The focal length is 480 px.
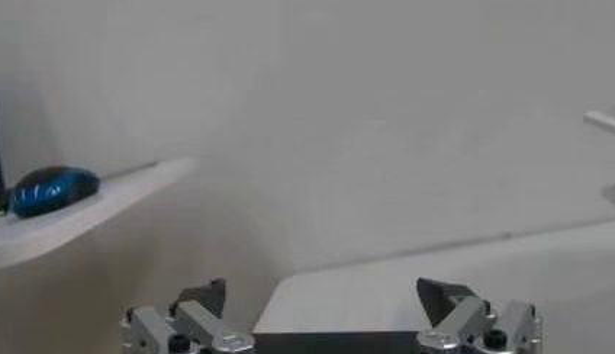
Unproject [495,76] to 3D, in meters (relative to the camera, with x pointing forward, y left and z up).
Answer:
(0.626, -0.243, 0.130)

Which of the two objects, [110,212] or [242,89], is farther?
[242,89]

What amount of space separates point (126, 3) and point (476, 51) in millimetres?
512

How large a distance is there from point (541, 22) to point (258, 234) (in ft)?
1.585

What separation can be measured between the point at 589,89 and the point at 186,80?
549 mm

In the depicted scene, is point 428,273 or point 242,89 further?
point 242,89

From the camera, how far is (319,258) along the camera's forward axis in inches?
28.72

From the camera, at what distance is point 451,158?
659mm

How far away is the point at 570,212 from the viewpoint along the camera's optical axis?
641mm

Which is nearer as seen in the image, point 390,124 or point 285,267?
point 390,124

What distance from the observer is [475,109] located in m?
0.640

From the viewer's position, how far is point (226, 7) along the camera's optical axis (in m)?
0.684

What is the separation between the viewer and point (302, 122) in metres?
0.693

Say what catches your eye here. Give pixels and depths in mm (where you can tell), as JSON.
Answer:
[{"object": "blue mouse", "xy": [51, 187], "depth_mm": 430}, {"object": "side shelf", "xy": [48, 227], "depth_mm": 346}, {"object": "plain white wall", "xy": [308, 66], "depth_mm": 676}, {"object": "white table", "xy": [409, 286]}]

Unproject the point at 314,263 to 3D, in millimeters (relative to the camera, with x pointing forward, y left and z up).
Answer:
(732, -9, -132)

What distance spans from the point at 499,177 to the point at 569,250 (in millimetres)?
126

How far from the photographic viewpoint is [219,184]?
0.740 meters

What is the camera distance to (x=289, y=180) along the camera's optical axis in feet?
2.346
